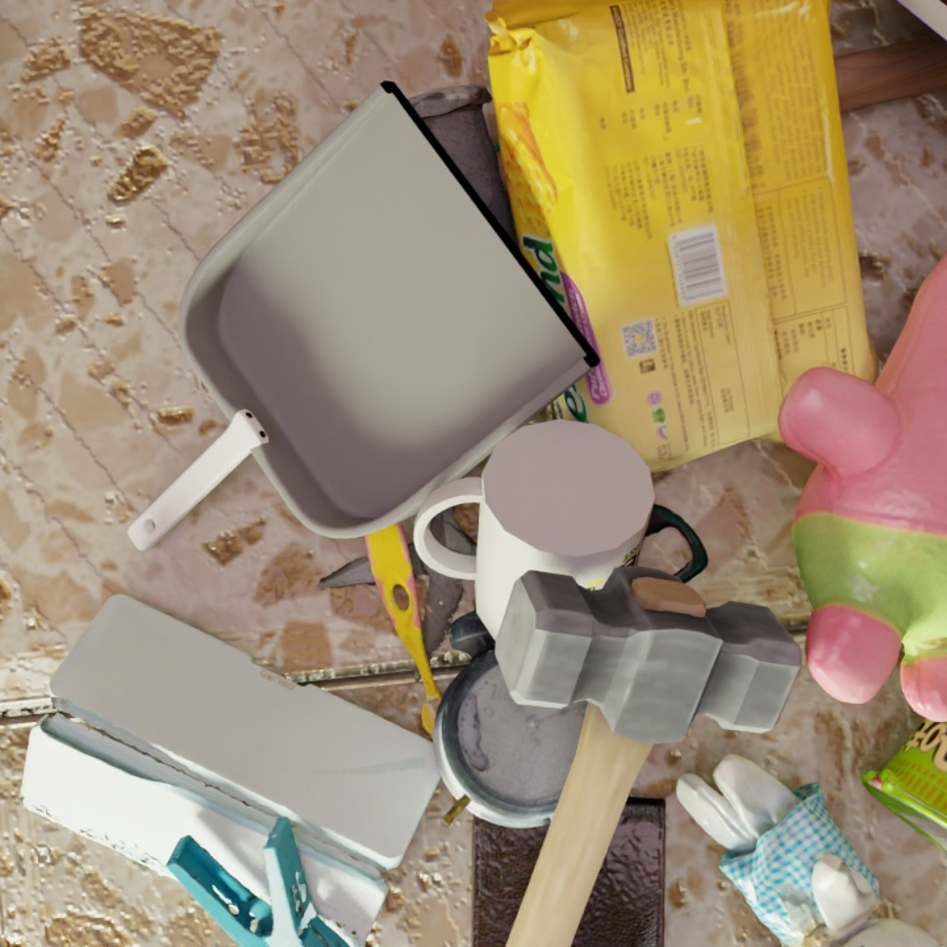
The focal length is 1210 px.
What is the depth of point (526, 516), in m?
0.521
